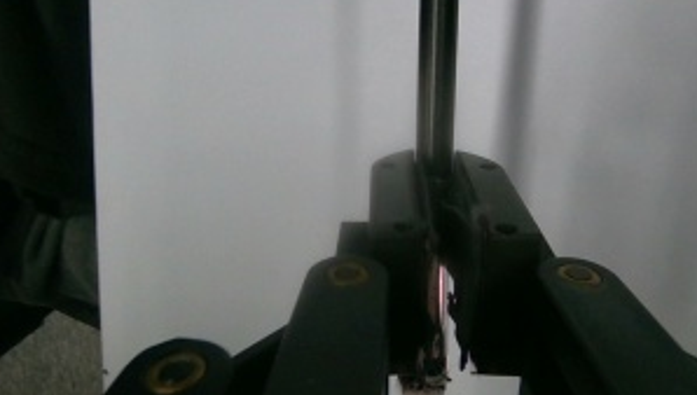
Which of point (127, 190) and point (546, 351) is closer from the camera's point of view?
point (546, 351)

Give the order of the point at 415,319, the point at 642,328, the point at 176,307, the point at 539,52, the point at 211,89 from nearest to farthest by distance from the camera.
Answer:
the point at 642,328 < the point at 415,319 < the point at 539,52 < the point at 211,89 < the point at 176,307

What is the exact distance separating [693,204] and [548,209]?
0.045 meters

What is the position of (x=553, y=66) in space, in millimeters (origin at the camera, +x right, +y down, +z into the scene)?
(65, -42, 155)

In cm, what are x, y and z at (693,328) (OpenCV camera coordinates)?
(11.4, 4.3, 16.2)

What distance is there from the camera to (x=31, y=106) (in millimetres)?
213

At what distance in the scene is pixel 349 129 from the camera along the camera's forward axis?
0.175 meters

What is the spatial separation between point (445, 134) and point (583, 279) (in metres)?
0.035

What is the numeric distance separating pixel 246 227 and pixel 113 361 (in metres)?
0.085

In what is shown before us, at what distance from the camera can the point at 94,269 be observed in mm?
281

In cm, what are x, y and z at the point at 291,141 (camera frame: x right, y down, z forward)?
(-2.0, -2.0, 18.0)

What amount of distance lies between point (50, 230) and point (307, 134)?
170 millimetres

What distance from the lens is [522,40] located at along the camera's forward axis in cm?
15.6

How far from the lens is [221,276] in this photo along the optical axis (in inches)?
7.78

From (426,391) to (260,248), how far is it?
0.368ft

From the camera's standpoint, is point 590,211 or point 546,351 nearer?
point 546,351

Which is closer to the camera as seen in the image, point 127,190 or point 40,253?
point 127,190

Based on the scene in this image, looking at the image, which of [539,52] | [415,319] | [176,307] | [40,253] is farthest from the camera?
[40,253]

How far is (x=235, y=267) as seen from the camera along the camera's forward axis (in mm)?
196

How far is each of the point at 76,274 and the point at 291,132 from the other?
180mm

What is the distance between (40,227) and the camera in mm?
271

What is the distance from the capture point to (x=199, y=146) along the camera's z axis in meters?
0.188

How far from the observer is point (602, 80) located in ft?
0.501
